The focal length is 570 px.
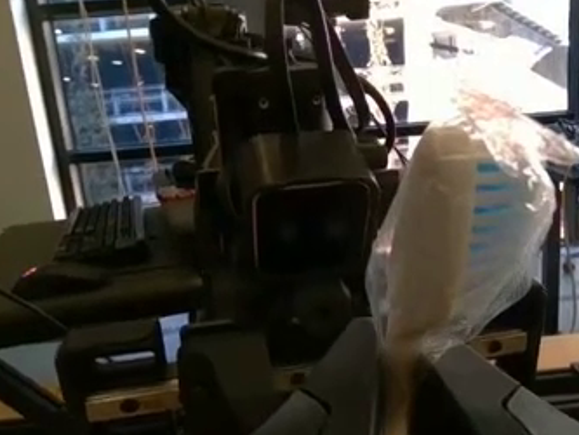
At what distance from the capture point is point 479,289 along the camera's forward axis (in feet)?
0.283

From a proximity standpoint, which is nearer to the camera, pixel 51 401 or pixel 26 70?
pixel 51 401

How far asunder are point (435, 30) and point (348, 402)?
3.469 m

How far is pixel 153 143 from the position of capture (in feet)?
11.236

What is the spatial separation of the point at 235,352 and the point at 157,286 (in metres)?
0.644

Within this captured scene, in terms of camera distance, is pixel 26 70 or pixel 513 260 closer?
pixel 513 260

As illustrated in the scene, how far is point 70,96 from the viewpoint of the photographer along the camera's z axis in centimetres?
342.8

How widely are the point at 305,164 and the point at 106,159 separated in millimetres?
3466

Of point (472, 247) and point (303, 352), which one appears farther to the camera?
point (303, 352)

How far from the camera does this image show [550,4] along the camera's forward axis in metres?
3.153

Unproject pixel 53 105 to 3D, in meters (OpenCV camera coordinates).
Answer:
(-1.351, -0.643, 3.408)

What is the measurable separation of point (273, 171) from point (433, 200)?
0.122 meters

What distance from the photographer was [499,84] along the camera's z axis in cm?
326.3

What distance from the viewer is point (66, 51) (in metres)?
3.367

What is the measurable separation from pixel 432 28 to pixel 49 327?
9.903ft

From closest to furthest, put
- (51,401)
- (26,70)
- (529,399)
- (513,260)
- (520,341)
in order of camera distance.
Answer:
(529,399) < (513,260) < (520,341) < (51,401) < (26,70)

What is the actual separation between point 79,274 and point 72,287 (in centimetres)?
2.2

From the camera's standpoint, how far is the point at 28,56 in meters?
3.258

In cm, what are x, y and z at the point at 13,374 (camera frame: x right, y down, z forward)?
(-23.7, 13.7, 50.4)

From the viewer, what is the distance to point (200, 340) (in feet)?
0.638

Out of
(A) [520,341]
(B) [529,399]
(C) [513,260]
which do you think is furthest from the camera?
(A) [520,341]

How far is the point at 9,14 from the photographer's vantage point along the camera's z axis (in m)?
3.155

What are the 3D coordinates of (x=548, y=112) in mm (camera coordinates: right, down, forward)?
(1551, -630, 3255)
